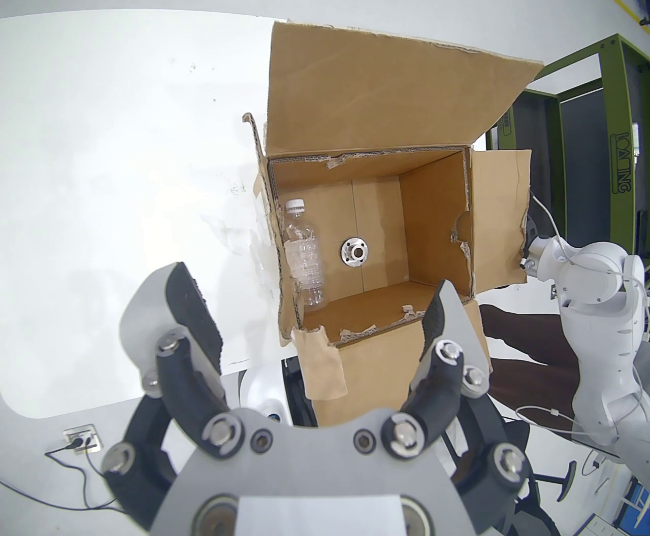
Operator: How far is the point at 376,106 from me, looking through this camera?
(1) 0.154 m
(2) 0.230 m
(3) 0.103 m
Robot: 2
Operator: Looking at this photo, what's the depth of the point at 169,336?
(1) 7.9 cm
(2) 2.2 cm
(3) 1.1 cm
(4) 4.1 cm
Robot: 1
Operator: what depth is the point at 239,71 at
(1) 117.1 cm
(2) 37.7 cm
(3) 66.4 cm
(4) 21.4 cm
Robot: 2
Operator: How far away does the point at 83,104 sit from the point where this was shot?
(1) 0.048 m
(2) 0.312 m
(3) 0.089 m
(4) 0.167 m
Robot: 2
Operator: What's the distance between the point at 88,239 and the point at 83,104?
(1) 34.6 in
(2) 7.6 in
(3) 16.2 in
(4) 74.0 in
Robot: 2
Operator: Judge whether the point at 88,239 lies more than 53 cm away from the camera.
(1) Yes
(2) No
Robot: 2
